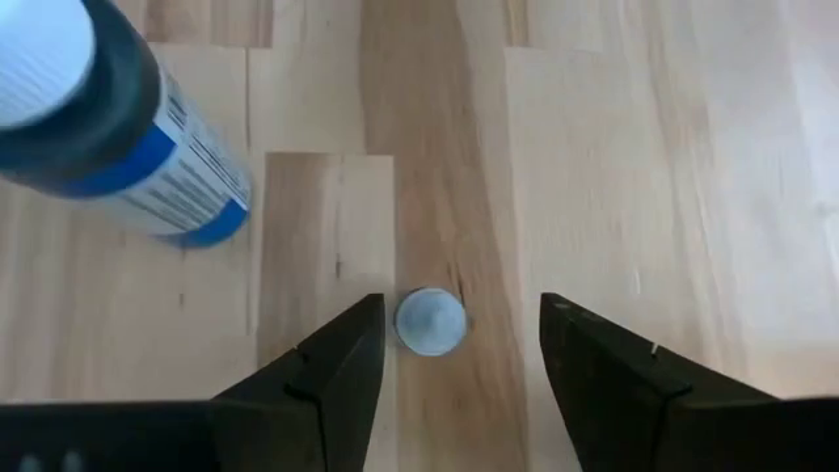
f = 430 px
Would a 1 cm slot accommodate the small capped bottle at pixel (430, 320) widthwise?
no
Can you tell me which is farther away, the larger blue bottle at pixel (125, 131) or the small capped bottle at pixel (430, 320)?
the small capped bottle
